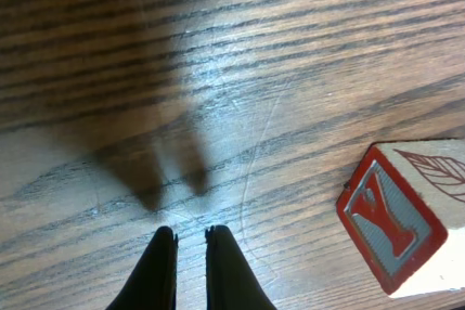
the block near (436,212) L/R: right
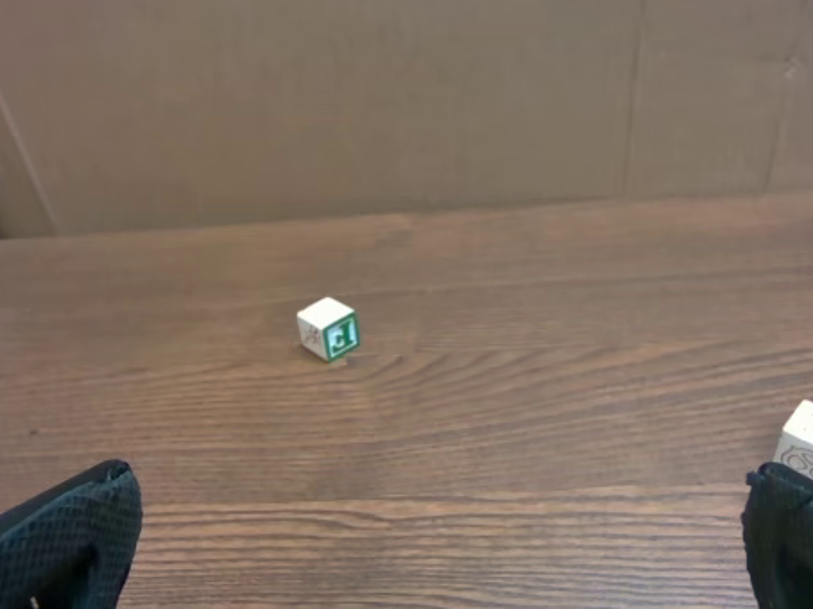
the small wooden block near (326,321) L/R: left
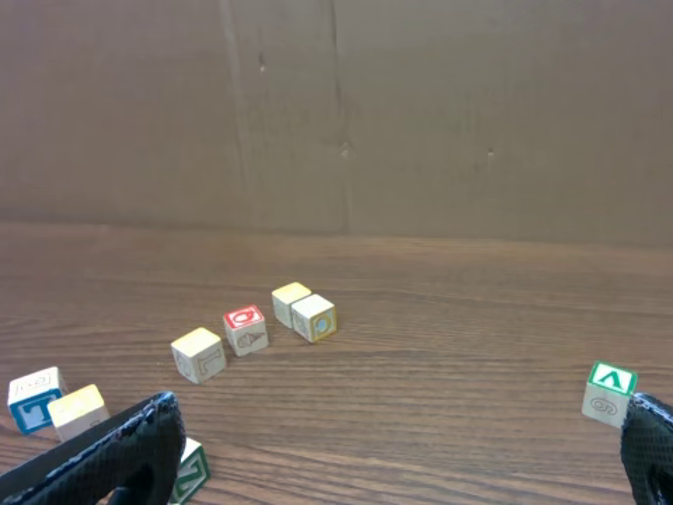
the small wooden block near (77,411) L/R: left
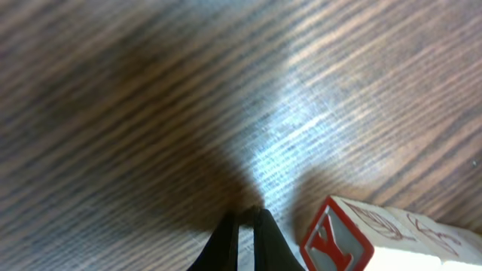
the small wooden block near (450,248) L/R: right
